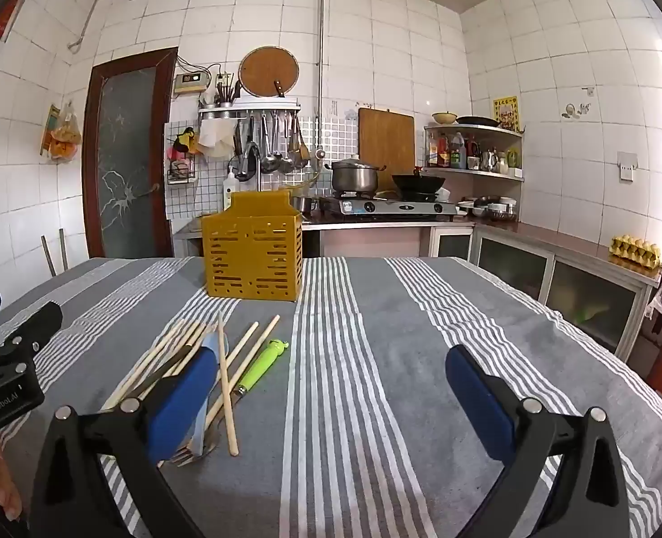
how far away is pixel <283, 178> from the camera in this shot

5.1ft.

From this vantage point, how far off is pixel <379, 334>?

1.0ft.

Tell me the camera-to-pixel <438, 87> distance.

5.6ft.

